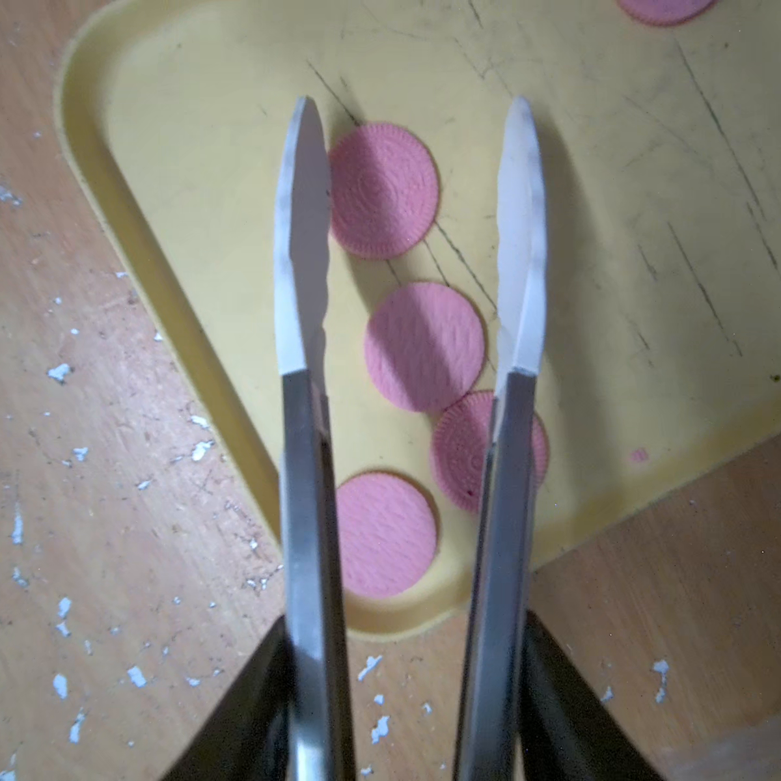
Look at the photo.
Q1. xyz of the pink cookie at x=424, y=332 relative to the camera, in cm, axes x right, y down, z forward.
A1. (1.1, -1.8, 15.8)

